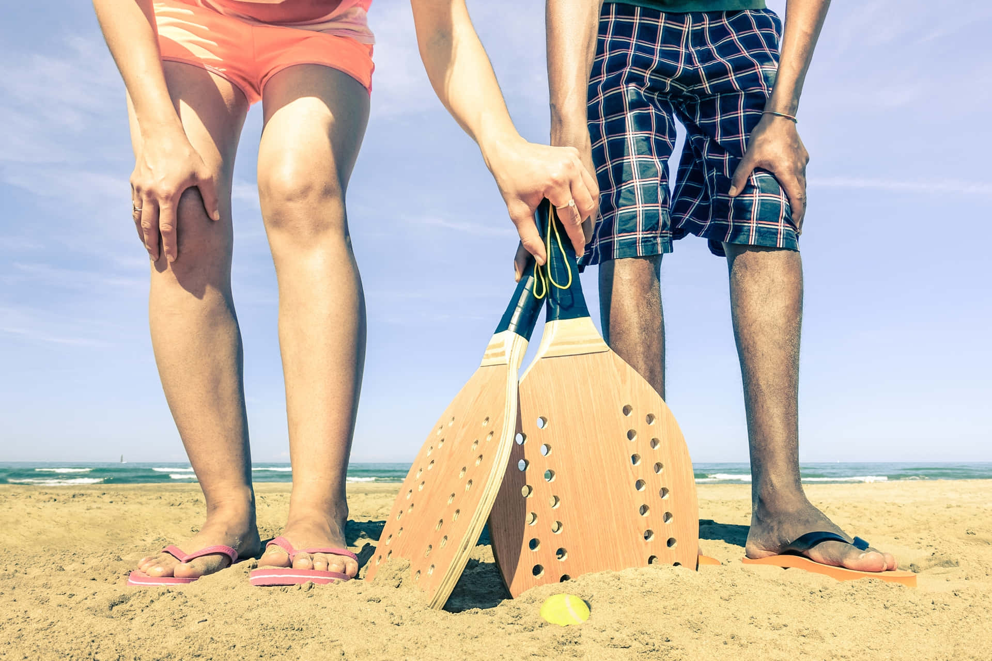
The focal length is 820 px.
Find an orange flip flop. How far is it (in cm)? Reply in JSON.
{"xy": [830, 571], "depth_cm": 97.4}
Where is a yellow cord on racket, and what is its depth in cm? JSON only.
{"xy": [546, 266], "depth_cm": 96.3}
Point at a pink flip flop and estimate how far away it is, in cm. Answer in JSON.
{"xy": [182, 558], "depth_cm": 96.8}
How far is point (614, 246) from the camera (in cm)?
116.3
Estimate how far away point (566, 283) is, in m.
0.959
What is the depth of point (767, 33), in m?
1.269
